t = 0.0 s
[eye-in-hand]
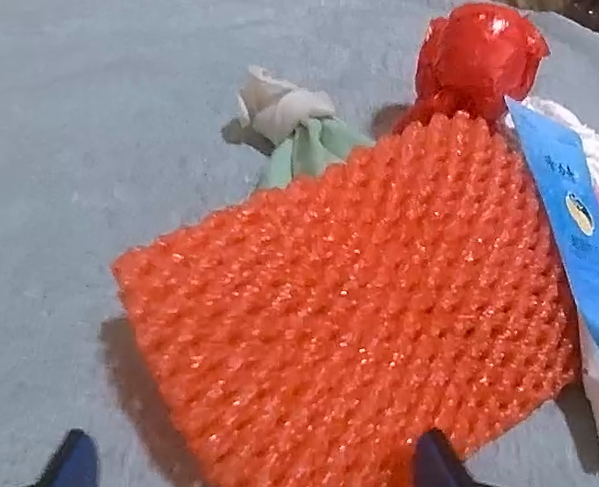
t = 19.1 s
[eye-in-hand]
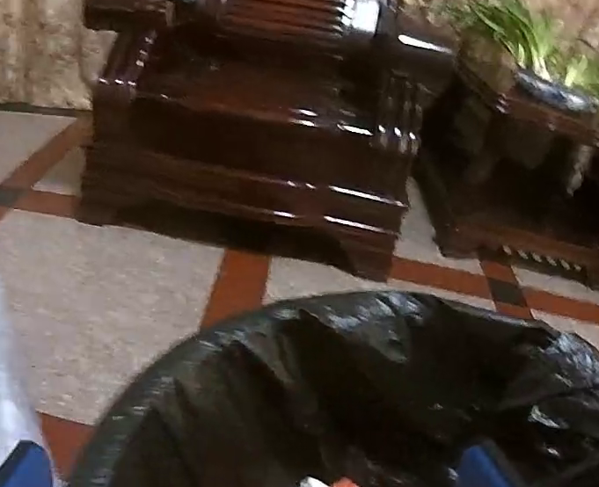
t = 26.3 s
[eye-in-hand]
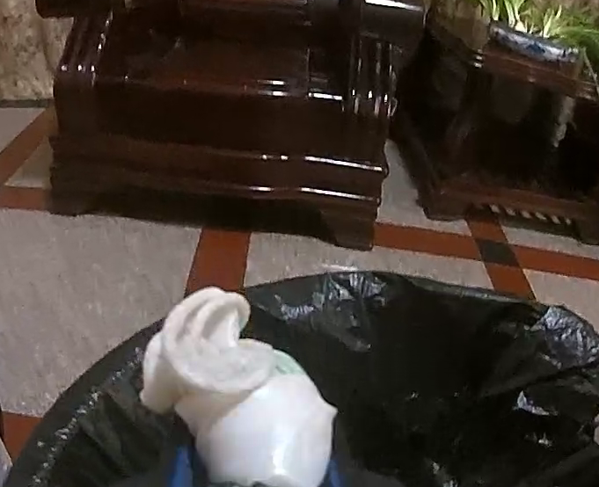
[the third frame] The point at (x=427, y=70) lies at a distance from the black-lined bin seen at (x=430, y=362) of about 155.7 cm.
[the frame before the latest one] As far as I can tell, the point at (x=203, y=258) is 129.1 cm from the camera.
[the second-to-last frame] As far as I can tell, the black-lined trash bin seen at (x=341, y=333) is 33.2 cm from the camera.
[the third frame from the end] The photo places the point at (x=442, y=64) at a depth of 19.1 cm.
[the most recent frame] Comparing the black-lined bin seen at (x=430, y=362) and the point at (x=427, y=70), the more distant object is the point at (x=427, y=70).
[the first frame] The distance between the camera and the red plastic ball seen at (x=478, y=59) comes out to 18.7 cm.
